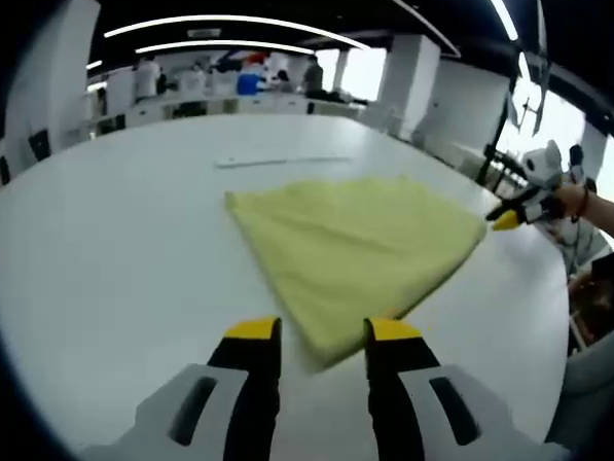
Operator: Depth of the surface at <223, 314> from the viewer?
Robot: Roughly 5.5 in from the viewpoint.
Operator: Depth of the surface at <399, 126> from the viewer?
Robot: Roughly 131.6 in from the viewpoint.
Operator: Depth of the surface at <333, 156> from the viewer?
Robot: Roughly 17.8 in from the viewpoint.
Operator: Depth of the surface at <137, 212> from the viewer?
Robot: Roughly 8.4 in from the viewpoint.
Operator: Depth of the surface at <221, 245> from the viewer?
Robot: Roughly 7.7 in from the viewpoint.
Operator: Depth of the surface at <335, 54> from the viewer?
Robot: Roughly 187.7 in from the viewpoint.
